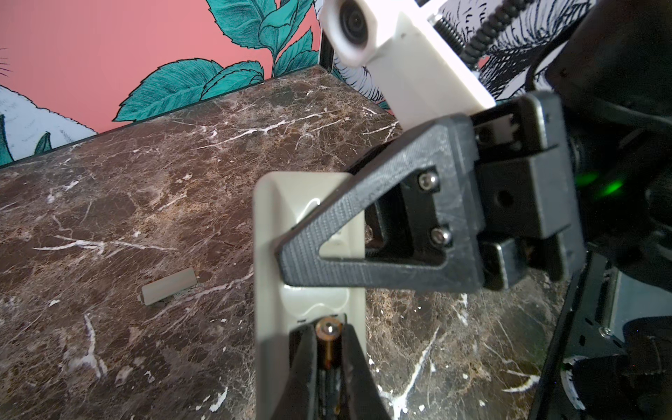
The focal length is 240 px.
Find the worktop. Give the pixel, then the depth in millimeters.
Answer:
(109, 182), 369 millimeters

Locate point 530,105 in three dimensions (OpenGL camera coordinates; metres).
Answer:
(0.067, 0.030, -0.077)

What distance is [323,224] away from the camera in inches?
3.36

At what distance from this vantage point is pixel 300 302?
9.2 cm

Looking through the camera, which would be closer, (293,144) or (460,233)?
(460,233)

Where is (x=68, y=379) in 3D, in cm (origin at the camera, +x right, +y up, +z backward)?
(-26.1, -16.6, -23.6)

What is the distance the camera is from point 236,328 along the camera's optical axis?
0.28 metres

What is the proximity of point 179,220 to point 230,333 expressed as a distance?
0.572 feet

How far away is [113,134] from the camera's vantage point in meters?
0.42

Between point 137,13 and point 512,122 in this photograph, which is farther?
point 137,13

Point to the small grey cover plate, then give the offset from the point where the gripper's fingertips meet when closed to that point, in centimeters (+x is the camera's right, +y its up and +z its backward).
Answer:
(169, 285), offset (-19.7, -4.6, -19.8)

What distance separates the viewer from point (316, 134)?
501 millimetres

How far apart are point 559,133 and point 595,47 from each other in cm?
6.4

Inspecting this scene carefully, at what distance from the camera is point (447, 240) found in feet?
0.29

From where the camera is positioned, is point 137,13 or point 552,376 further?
point 137,13

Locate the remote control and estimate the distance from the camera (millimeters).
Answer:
(267, 254), 90 millimeters

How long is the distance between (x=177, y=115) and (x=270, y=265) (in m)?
0.52

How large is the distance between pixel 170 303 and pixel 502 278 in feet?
1.10

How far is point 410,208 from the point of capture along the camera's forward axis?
10.0 cm

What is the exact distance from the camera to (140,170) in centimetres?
38.9
